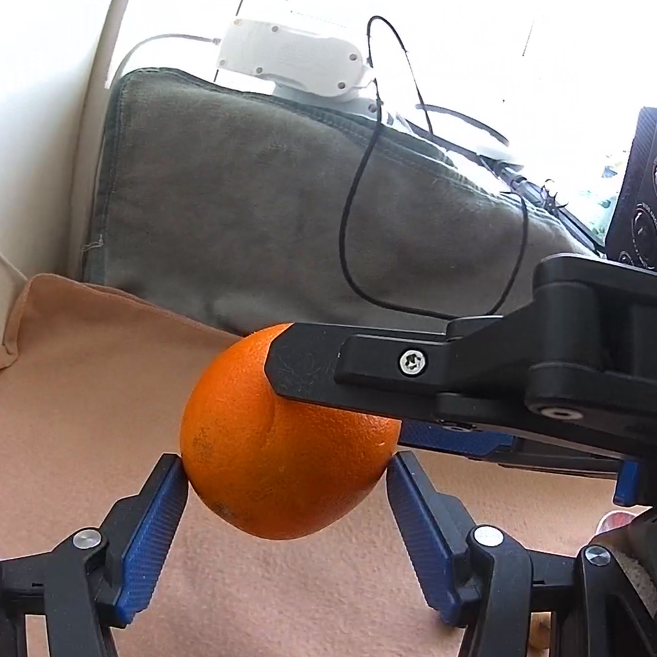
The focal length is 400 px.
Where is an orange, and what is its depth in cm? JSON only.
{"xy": [279, 467], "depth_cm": 9.4}
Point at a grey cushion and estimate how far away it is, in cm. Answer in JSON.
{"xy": [222, 191], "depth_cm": 26.9}
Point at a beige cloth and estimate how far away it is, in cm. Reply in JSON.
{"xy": [307, 650], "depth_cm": 14.8}
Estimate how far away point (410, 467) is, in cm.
10.3
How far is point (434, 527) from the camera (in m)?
0.08
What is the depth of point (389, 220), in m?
0.27
